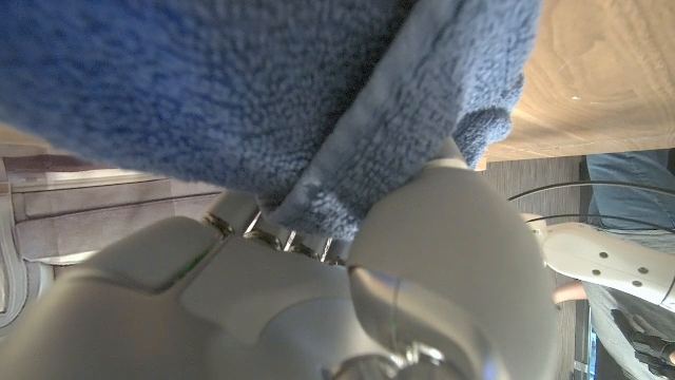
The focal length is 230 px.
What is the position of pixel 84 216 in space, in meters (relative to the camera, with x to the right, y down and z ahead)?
(-0.577, 0.039, 0.530)

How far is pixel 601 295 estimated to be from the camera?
3.993ft

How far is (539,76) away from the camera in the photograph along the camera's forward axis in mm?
182

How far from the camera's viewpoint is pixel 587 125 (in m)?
0.328

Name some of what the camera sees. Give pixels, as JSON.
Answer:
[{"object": "towel", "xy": [265, 96]}]

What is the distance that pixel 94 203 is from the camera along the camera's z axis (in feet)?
1.772

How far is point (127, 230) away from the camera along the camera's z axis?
0.569 metres

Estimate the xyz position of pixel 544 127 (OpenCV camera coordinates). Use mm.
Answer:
(296, -95, 339)

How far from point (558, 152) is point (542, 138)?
247 millimetres

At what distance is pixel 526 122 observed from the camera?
315mm

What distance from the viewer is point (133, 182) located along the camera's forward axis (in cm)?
57.4

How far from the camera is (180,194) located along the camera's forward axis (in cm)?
61.1
